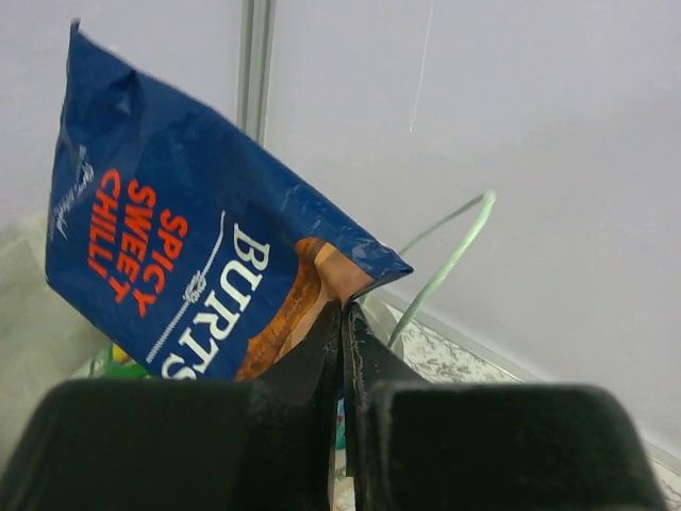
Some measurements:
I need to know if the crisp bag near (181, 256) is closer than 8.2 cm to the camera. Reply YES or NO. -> NO
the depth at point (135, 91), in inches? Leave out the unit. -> 6.6
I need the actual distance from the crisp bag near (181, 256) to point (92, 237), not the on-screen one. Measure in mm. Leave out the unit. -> 54
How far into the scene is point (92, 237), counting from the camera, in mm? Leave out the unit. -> 185
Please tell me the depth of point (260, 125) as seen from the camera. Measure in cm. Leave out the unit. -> 61.1
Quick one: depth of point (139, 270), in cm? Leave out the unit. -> 17.4
